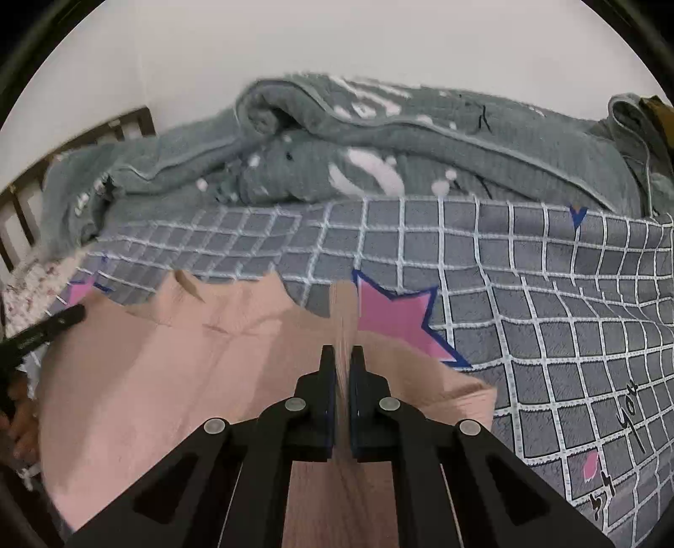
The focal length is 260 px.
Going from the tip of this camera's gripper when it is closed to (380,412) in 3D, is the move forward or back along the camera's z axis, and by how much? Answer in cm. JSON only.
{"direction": "back", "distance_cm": 5.6}

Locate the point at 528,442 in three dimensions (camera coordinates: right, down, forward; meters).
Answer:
(0.116, 0.096, 0.109)

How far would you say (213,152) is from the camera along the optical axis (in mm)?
345

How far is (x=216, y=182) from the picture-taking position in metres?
0.359

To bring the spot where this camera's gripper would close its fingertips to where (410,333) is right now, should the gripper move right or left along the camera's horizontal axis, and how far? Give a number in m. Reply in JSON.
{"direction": "right", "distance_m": 0.054}

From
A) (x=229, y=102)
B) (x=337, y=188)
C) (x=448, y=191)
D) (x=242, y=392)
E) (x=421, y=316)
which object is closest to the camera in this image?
(x=242, y=392)

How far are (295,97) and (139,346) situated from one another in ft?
1.164

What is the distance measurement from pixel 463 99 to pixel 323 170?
0.286 m

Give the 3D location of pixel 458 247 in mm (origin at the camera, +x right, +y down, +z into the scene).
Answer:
(121, -42, 250)

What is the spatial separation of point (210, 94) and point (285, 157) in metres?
0.702

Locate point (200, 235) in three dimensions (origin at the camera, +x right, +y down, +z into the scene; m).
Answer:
(-0.201, -0.075, 0.326)

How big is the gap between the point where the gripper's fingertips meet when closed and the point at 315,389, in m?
0.044

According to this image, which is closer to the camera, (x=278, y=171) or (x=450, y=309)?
(x=450, y=309)

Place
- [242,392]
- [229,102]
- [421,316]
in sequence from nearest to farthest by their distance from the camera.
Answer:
[242,392]
[421,316]
[229,102]

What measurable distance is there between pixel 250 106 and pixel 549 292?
0.458 meters

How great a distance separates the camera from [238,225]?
0.329 metres

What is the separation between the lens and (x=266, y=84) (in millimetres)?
286

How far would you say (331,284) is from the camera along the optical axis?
23.7 cm

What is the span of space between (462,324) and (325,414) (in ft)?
0.522

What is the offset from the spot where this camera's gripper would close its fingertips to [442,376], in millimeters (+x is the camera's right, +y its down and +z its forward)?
(62, 19, 19)

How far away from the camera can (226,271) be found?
272mm

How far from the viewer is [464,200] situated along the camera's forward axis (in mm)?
251

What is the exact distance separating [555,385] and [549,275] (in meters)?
0.132

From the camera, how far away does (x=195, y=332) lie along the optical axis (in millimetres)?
186

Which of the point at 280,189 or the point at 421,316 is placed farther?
the point at 280,189

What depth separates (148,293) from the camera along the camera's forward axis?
25.8 cm

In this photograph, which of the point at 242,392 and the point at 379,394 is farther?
the point at 242,392
